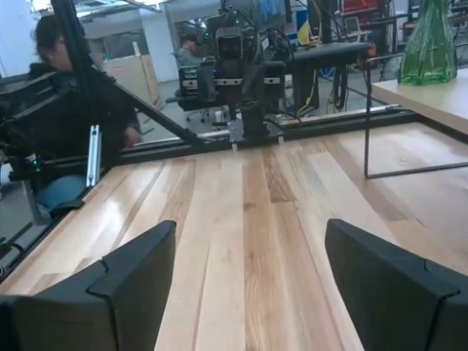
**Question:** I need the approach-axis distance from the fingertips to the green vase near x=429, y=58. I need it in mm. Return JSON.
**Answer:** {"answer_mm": 306}

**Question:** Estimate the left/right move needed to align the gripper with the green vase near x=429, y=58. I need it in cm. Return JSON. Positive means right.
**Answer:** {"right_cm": 23.7}

